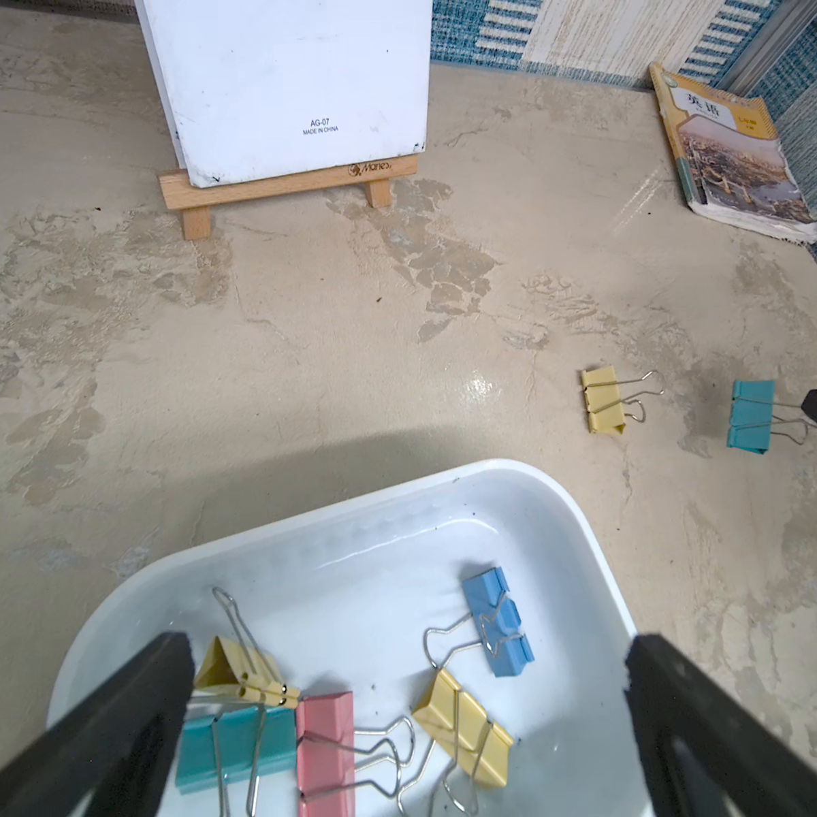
Input: Which is nearer the right edge of the frame, the blue clip at (497, 622) or the pink clip at (325, 743)?
Output: the blue clip
Input: Is the list [the blue clip at (497, 622), the pink clip at (325, 743)] already sorted by image x from largest to smallest, with x growing rightward?
Output: yes
